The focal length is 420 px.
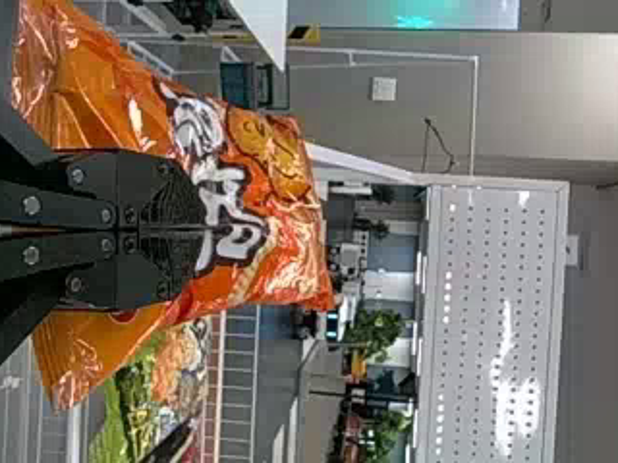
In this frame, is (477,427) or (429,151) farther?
(429,151)

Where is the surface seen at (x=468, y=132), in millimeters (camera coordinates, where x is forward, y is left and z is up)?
(2129, -839, 523)

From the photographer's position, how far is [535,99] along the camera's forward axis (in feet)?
6.68

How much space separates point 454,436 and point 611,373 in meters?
2.56

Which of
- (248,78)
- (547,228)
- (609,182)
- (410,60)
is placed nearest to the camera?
(547,228)

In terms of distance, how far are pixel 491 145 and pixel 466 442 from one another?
6.008 feet

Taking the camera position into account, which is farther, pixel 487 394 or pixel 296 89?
pixel 296 89

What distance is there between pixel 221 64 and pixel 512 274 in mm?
1624

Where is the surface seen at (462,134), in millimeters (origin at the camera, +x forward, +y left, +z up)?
(2136, -810, 514)

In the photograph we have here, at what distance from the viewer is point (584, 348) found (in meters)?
2.79

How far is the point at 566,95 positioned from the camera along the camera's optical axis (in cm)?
200.8

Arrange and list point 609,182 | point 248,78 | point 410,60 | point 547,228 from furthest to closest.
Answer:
1. point 609,182
2. point 410,60
3. point 248,78
4. point 547,228

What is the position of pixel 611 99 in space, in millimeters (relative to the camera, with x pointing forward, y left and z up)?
(1969, -1525, 669)

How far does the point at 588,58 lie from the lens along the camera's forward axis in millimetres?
1982

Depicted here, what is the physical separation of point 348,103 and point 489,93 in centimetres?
73.4

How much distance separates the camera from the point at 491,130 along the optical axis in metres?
2.09

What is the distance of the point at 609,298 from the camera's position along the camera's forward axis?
2510 mm

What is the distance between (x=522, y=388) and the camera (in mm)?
576

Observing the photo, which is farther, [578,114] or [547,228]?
[578,114]

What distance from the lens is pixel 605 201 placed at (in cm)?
262.2

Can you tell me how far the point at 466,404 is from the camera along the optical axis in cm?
58.6

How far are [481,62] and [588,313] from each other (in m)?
1.93

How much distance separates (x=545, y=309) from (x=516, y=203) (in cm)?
15.7
